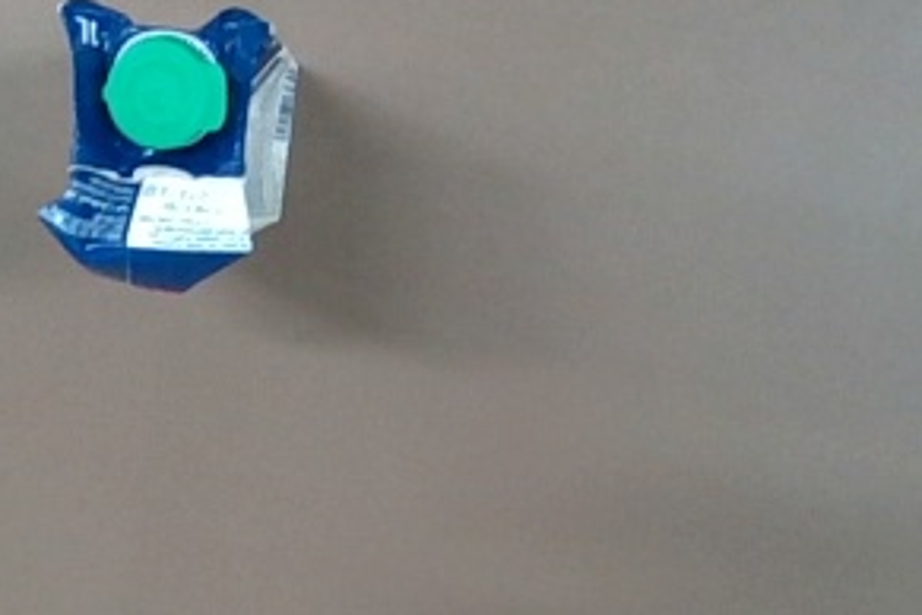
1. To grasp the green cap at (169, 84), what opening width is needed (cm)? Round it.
About 3 cm
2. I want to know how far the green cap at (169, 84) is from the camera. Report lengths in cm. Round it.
About 34 cm
